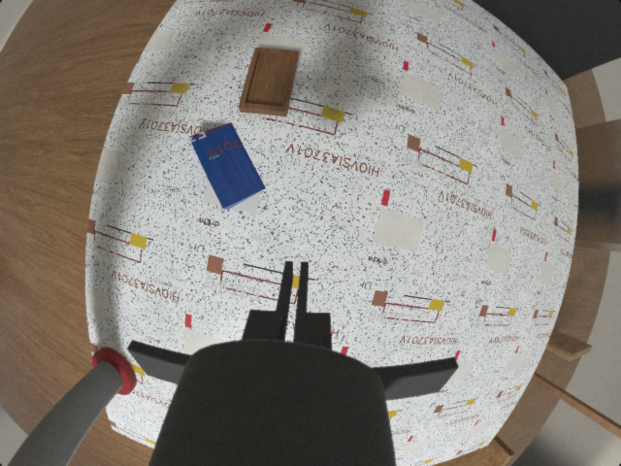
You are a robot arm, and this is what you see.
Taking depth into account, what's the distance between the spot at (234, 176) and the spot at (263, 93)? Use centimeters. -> ~11 cm
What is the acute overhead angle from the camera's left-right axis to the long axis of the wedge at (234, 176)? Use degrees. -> ~62 deg
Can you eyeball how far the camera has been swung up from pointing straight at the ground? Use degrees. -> ~7 deg
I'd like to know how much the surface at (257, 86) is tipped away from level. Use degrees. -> ~0 deg
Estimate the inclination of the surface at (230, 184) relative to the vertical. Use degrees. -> ~63 deg
